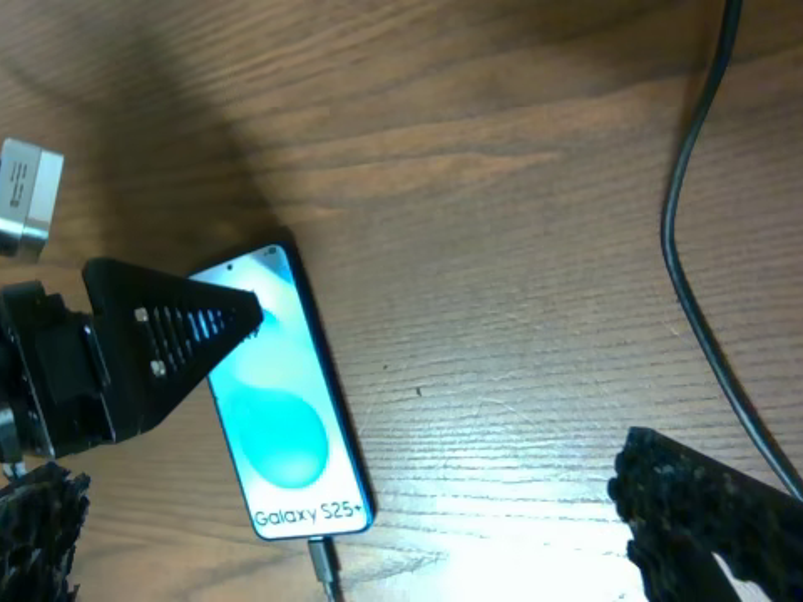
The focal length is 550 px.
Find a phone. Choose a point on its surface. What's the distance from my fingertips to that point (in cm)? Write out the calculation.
Where the fingertips would meet: at (323, 498), depth ≈ 9.5 cm
Phone: at (275, 387), depth ≈ 29.0 cm
Ahead = object depth − fingertip depth = 29.0 − 9.5 = 19.5 cm
Right of the fingertips ≈ -2.6 cm
Down from the fingertips ≈ 1.2 cm
Total distance = √(ahead² + right² + down²) = √(19.5² + (-2.6)² + 1.2²) = 19.7 cm
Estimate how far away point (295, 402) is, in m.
0.286
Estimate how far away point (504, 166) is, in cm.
23.9
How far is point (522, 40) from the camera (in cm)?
23.2
